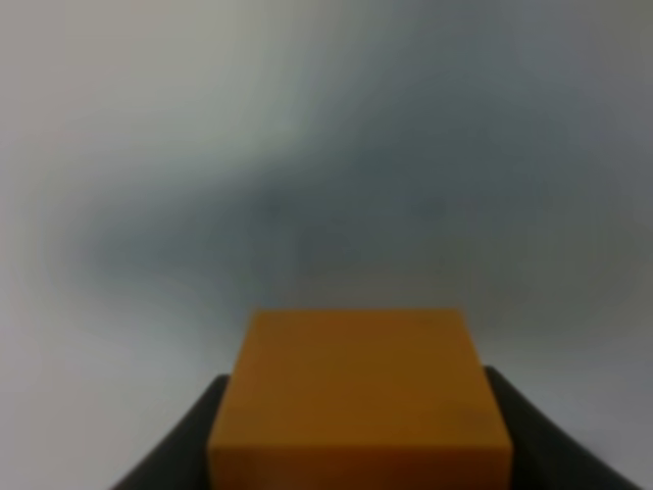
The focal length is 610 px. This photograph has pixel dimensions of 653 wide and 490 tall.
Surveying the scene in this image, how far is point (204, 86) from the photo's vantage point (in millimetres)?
140

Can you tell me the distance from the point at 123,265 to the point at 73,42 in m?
0.053

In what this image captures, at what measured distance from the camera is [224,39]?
0.137 metres

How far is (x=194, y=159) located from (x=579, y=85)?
88 mm

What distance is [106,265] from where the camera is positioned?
0.153 m

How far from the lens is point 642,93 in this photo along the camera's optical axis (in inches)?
5.32

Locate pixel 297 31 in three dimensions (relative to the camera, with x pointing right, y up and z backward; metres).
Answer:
(-0.006, 0.048, -0.135)

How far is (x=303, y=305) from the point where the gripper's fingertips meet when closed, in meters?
0.038

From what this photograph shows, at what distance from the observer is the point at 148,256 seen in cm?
15.1

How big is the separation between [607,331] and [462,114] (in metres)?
0.063

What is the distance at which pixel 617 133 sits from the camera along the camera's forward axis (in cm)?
13.7

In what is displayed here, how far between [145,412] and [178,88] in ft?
0.275

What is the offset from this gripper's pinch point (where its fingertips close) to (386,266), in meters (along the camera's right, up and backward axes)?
(0.010, 0.026, -0.029)

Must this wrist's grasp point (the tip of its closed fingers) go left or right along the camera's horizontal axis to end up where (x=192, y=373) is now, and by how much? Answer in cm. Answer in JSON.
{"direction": "left", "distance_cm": 3.9}

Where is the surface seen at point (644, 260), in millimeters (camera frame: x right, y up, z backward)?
(74, -3, -144)

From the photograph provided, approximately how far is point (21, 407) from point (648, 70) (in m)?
0.173

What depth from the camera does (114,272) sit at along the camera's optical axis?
0.153 meters

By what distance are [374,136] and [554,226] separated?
47mm

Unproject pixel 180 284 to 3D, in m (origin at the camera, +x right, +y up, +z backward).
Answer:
(-0.036, -0.009, -0.153)

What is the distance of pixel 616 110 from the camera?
0.136 metres

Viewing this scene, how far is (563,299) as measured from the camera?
14.8 cm
